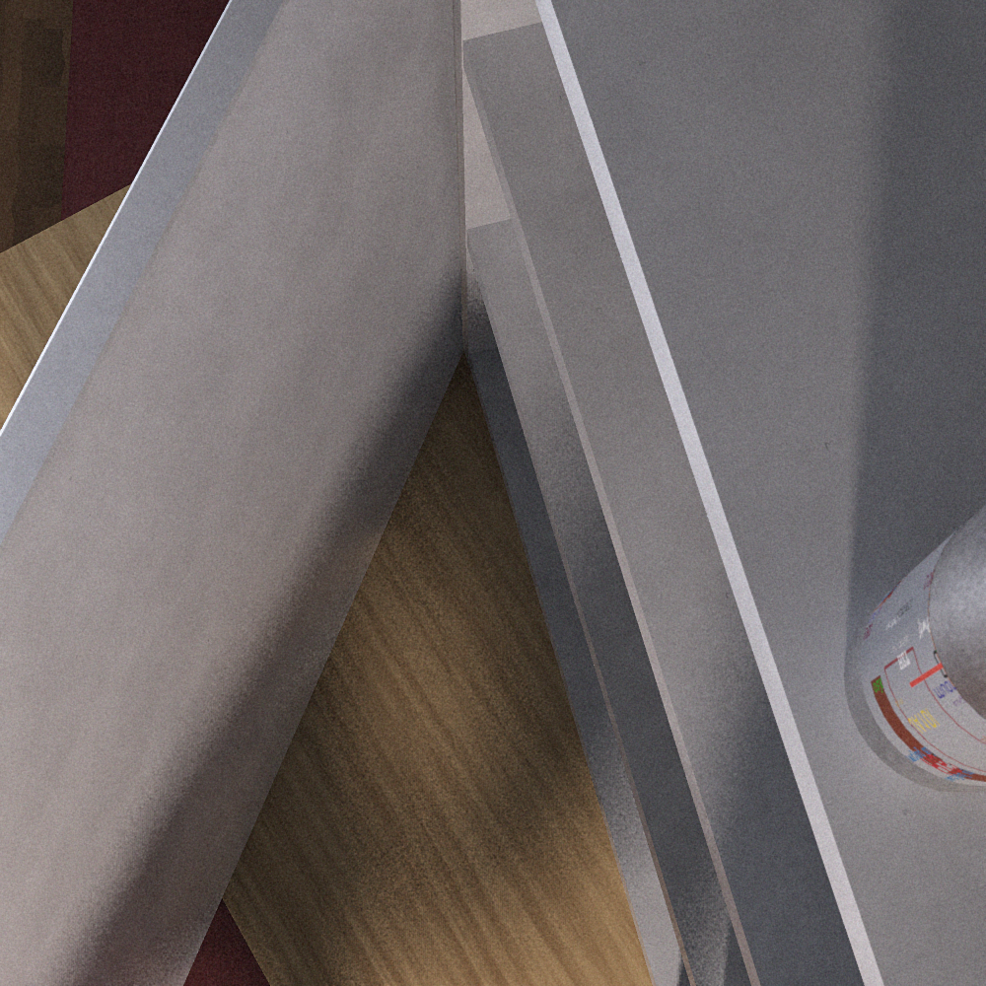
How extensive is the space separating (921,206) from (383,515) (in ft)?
1.53

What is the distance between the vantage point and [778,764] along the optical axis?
0.47 meters

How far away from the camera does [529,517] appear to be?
80.4 cm

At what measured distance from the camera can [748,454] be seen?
34.6 centimetres

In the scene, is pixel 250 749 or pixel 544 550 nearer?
pixel 250 749

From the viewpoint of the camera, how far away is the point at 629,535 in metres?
0.49

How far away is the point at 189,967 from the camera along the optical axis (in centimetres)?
74.5

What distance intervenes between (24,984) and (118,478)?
19.0 centimetres

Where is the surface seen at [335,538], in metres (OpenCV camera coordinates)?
(-0.073, 0.021, 0.696)

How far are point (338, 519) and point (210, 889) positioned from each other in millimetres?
193

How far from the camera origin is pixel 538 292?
52.7cm

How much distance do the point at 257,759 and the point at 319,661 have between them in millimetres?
77

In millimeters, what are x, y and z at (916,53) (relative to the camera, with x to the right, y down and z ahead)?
(106, -110, 377)

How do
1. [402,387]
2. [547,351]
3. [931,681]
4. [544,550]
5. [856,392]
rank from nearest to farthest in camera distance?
[931,681]
[856,392]
[547,351]
[402,387]
[544,550]

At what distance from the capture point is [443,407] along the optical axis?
840mm

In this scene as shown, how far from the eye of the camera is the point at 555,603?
79.0 centimetres

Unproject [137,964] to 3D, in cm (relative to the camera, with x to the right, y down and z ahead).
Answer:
(-14.8, 19.7, 62.9)

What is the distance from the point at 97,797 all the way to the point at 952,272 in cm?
30.5

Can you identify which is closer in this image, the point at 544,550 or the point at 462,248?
the point at 462,248

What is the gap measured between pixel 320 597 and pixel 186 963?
0.633ft

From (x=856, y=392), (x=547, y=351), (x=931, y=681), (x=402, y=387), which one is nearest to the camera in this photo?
(x=931, y=681)

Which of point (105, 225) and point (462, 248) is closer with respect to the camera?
point (462, 248)

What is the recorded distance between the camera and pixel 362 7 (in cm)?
44.1
